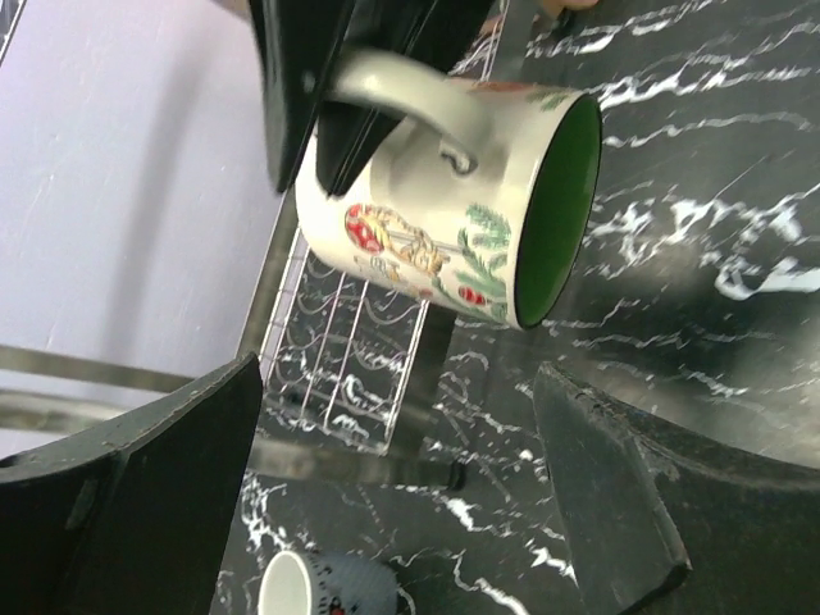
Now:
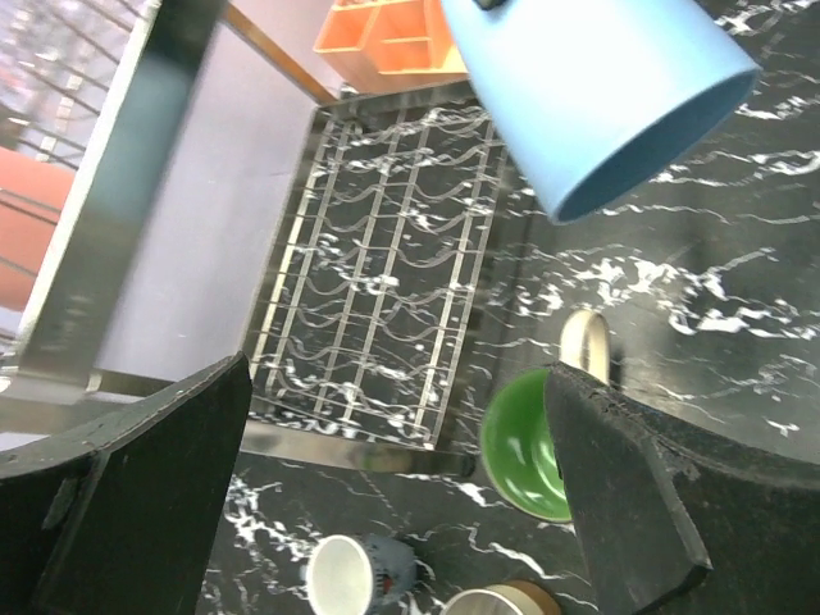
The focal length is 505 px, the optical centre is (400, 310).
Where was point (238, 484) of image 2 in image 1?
[254, 484]
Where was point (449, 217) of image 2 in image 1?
hidden
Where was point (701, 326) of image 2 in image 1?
[762, 285]
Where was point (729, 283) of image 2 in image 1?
[806, 217]
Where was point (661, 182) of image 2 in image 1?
[708, 89]
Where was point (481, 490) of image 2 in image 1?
[469, 508]
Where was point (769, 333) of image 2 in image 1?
out of view
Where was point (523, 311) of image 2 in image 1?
hidden
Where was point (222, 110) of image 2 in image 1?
[231, 94]
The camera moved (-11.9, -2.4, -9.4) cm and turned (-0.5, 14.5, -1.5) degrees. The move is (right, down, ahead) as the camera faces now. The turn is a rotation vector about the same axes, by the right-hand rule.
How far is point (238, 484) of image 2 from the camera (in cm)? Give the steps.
In image 1: (254, 484)
Lens distortion: small
Corrected for the turn = (254, 484) rotated by (0.5, -14.5, 1.5) degrees = (97, 493)
Disparity in x = 97 − 238 = -141 px
Pixels from centre = 97 − 400 = -303 px
Depth = (focal length × move right − pixels from centre × move ahead) ÷ disparity = (505 × (-11.9) − (-303) × (-9.4)) ÷ (-141) = (-6009.5 − 2848.2) ÷ (-141) = -8857.7 ÷ (-141) = 62.8 cm
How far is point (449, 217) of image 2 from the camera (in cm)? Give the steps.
In image 1: hidden, so can't triangulate
Depth by eye ≈ 56.3 cm
